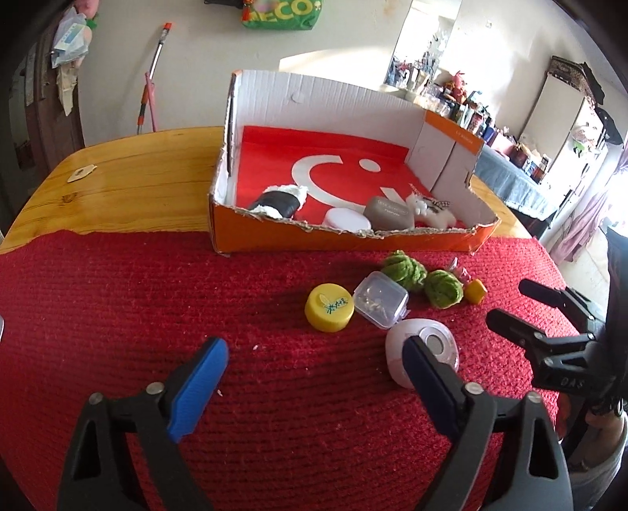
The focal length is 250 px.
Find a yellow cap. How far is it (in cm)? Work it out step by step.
Position in the image: (330, 302)
Opposite edges: (318, 329), (340, 286)
Size in pixels = sqrt((340 - 318)^2 + (329 - 286)^2) = 48 px
Actual size: about 3.0 cm
Distance from the camera = focal length * actual size / size in pixels = 250 * 3.0 / 48 = 15.6 cm
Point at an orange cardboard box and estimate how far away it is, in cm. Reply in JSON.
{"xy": [443, 153], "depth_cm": 27.4}
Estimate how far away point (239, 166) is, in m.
0.247
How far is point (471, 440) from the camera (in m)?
0.046
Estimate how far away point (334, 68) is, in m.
0.867
